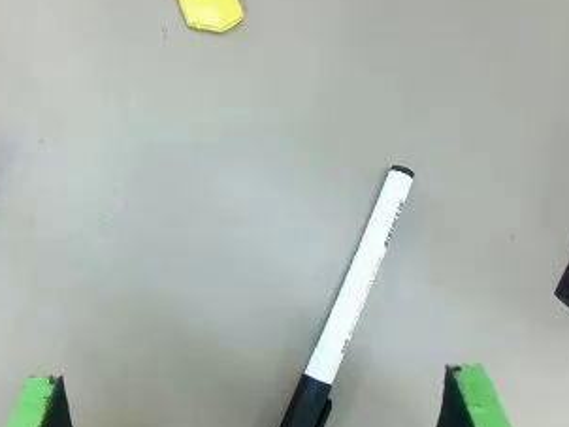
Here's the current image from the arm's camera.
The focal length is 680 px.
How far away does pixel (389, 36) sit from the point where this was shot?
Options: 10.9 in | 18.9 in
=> 10.9 in
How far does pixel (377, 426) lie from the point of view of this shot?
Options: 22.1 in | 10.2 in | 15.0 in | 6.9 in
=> 10.2 in
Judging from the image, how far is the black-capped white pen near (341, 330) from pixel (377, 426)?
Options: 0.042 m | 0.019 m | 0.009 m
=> 0.042 m
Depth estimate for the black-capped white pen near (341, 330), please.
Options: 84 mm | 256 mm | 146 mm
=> 256 mm
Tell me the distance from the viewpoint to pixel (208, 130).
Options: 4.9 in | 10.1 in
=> 10.1 in
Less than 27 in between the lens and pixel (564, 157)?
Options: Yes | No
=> Yes
